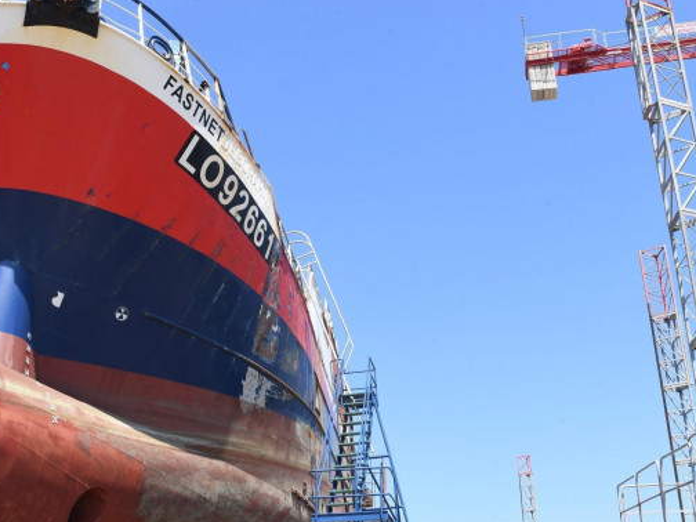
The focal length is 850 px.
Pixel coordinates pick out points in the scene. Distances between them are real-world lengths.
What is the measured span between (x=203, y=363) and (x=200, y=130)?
306 centimetres

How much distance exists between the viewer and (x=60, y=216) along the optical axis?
10.0 metres

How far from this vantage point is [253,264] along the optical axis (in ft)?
39.6

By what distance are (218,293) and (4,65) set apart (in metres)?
3.80

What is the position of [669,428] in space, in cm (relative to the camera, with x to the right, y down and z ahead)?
(1279, 670, 3369)

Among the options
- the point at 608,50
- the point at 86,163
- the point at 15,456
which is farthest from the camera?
the point at 608,50

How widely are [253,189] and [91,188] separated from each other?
2660 millimetres

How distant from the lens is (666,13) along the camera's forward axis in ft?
83.9

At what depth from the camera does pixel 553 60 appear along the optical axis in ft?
103

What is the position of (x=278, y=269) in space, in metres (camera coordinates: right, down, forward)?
(-1.08, 0.14, 13.01)

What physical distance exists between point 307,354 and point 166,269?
4.46m

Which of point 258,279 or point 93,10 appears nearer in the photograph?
point 93,10

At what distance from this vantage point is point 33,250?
9.99m

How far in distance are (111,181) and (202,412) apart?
3.22 m

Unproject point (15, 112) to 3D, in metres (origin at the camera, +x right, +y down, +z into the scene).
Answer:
(-3.84, -1.71, 9.84)

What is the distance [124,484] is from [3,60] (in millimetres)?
5020

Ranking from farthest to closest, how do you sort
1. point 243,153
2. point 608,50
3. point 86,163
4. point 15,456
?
point 608,50, point 243,153, point 86,163, point 15,456

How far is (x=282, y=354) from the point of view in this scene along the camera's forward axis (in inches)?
519

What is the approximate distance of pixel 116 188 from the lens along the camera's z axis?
1024 cm

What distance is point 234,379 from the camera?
11755 mm

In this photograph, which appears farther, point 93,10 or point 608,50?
point 608,50

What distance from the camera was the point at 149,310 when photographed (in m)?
10.6
